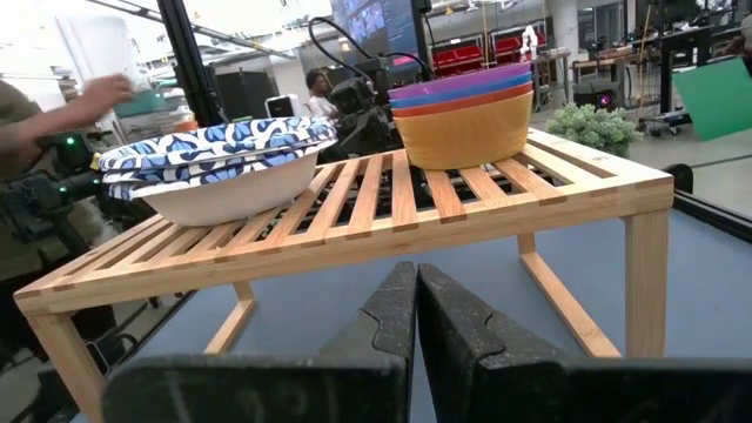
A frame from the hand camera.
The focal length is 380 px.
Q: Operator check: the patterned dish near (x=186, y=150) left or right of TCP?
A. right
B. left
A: B.
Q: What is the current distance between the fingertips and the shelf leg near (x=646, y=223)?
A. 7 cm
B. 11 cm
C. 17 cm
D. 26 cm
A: C.
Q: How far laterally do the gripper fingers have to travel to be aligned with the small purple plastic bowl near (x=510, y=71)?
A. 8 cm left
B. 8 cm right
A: B.
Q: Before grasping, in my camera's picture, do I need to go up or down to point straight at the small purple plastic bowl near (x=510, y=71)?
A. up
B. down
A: A.
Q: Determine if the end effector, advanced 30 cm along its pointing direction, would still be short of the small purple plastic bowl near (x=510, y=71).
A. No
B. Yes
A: A.
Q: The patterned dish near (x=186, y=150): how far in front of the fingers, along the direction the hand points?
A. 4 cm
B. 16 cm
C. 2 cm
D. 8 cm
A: B.
